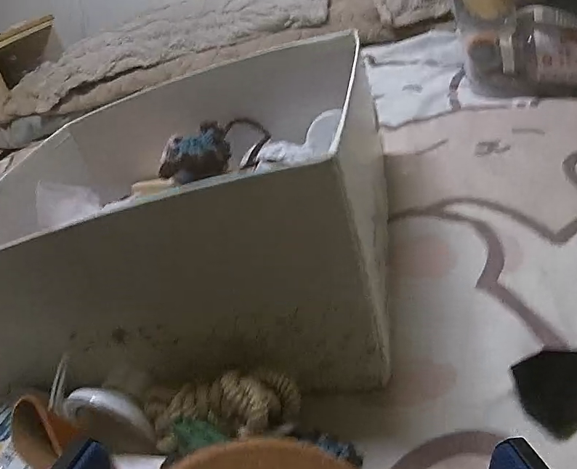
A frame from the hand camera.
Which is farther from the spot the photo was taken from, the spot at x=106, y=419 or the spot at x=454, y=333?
The farther one is the spot at x=454, y=333.
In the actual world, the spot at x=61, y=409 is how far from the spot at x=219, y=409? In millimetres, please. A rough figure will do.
Estimated: 84 mm.
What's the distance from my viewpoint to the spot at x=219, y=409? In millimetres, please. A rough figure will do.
About 169 mm from the camera.
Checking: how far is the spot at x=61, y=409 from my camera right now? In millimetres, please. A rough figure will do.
The spot at x=61, y=409 sits about 183 mm away.
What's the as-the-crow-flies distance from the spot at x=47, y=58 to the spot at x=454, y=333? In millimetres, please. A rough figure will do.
Estimated: 1516 mm.
